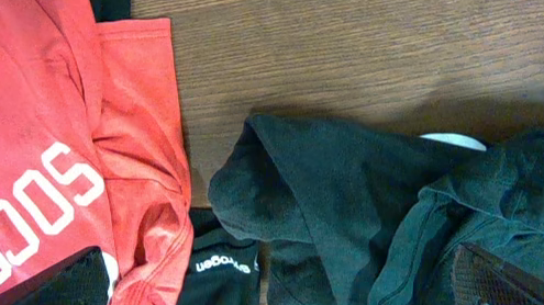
### fingertips to the red cloth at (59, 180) under 0.2 m? Write 1 for yes and 0 for no.
0

